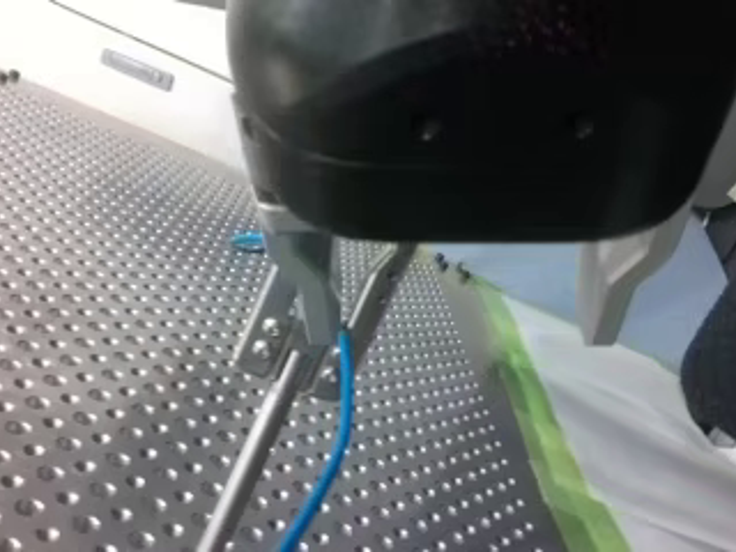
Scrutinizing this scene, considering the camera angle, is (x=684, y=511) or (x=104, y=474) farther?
(x=684, y=511)

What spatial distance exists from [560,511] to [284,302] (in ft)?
0.951

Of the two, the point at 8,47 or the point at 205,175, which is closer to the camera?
the point at 205,175

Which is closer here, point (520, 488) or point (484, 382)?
point (520, 488)

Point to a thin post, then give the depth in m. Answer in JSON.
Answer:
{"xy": [251, 454], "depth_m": 0.198}

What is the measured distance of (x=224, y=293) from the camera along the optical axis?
0.488 meters

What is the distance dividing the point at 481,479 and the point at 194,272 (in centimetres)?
24.4

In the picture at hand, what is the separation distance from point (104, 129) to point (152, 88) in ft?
1.769

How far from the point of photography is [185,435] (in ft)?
1.066

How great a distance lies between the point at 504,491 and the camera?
40.1 cm

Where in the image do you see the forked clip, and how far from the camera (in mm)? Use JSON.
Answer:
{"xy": [364, 309], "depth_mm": 184}

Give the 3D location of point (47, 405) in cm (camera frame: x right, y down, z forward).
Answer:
(-13.7, 5.6, 30.8)

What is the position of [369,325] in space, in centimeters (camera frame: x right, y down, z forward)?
(0.0, 1.3, 18.5)

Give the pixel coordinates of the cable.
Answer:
[343, 428]

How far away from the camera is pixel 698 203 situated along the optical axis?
49.70 inches

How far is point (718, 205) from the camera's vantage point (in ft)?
4.123

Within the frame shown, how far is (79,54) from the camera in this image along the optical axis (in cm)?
121.5

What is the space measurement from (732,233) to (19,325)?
119.9 cm

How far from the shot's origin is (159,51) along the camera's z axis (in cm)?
121.7

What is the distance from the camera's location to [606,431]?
571 mm
